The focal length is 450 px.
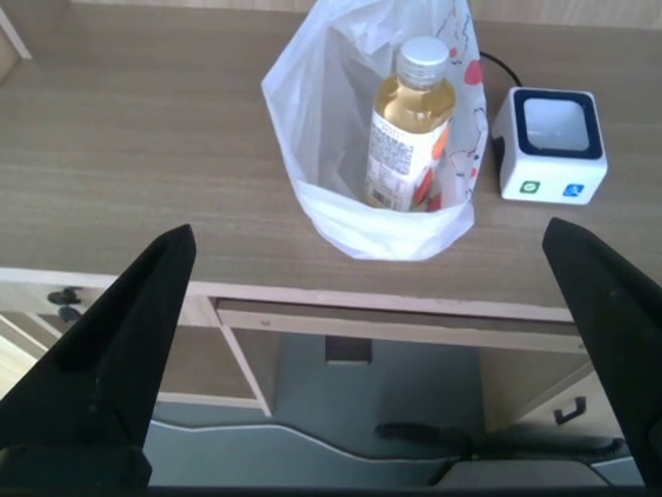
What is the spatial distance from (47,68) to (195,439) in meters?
0.762

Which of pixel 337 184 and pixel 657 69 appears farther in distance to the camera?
pixel 657 69

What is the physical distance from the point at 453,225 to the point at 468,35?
191mm

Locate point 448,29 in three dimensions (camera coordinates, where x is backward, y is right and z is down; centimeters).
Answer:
(-47.1, 11.8, -22.2)

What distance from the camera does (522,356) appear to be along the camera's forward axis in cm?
85.4

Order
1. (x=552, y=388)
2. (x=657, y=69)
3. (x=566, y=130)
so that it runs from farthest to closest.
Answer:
(x=552, y=388) → (x=657, y=69) → (x=566, y=130)

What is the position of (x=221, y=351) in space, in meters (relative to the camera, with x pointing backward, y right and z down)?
(-0.984, -0.241, 0.224)

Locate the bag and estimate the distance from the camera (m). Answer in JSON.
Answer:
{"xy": [326, 207], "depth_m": 0.392}

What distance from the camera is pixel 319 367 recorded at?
1.082 m

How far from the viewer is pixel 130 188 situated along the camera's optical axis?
0.487 m

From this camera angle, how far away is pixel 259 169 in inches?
19.95

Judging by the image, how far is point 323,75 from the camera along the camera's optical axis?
51.8cm

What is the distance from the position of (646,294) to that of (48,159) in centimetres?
57.3

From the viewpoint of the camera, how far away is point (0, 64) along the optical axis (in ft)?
1.894

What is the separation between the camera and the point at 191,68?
1.982 ft

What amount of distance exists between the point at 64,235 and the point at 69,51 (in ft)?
1.034

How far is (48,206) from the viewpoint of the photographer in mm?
471

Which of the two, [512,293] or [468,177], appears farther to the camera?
[512,293]
